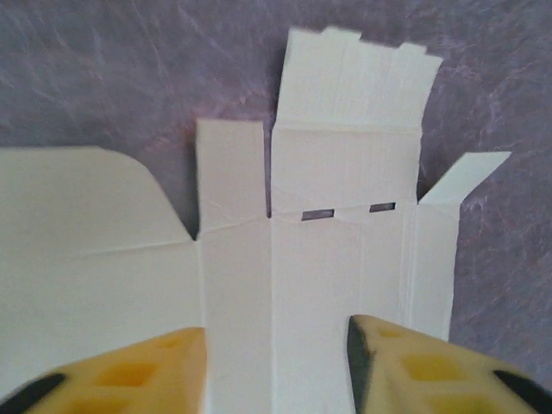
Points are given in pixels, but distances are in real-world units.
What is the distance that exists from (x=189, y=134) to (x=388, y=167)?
11.6cm

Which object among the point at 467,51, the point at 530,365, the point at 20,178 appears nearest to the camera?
the point at 20,178

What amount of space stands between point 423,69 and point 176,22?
0.142 m

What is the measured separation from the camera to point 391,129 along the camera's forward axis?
0.192 metres

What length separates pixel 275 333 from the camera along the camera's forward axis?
0.576ft

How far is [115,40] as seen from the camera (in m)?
0.122

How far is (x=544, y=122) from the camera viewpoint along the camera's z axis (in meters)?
0.269

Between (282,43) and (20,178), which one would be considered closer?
(20,178)

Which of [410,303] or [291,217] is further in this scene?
[410,303]

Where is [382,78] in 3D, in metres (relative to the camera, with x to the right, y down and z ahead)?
(0.060, -0.070, 0.183)

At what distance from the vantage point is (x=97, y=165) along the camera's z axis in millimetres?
126

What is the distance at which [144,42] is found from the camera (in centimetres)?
12.7

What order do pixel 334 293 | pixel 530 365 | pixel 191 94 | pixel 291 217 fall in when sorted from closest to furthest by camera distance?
pixel 191 94
pixel 291 217
pixel 334 293
pixel 530 365

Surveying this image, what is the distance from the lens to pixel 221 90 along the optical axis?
14.3 cm

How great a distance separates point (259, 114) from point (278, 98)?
0.48 inches

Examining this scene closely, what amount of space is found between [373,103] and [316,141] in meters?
0.042

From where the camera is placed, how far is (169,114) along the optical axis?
0.135 metres

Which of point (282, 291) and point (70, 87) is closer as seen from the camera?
point (70, 87)

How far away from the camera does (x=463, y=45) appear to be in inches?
8.26

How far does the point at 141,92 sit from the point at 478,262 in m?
0.256

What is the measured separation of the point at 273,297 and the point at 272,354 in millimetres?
32

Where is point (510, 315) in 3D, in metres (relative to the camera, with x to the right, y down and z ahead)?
(0.206, 0.093, 0.291)

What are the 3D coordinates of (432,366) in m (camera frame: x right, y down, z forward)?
(0.033, 0.033, 0.069)
